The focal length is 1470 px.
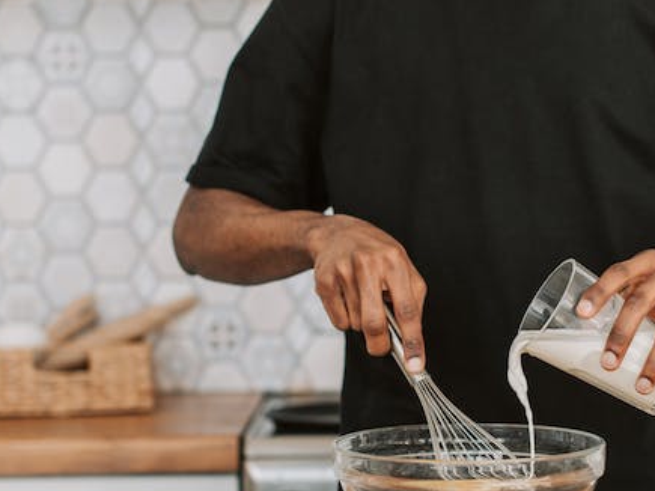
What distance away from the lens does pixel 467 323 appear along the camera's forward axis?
1795 millimetres

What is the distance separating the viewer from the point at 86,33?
308cm

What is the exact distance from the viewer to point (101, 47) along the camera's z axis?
308 centimetres

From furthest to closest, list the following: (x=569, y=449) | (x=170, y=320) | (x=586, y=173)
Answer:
(x=170, y=320)
(x=586, y=173)
(x=569, y=449)

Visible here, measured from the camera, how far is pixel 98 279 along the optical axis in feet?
10.1

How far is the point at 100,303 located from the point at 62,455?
64 centimetres

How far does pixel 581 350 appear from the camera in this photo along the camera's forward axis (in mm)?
1386

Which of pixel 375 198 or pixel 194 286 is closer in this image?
pixel 375 198

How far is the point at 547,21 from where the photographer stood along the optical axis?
1.76m

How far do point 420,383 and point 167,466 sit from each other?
1.04m

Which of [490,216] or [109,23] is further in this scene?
[109,23]

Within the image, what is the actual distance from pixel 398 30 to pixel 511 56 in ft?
0.48

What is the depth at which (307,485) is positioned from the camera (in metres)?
2.42

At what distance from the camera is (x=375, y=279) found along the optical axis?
1396mm

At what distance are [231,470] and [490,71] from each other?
990mm

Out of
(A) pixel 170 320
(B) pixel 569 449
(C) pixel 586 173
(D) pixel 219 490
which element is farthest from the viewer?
(A) pixel 170 320

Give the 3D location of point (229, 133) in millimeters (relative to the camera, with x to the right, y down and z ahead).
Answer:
(-122, -141, 1859)

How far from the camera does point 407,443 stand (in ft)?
5.01

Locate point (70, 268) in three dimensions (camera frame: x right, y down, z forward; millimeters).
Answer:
(-530, 49, 3089)

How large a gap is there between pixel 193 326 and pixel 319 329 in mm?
263

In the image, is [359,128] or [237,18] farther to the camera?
[237,18]

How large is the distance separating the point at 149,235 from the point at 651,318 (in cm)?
181

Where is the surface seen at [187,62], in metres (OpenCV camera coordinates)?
(-0.29, -0.38, 3.06)
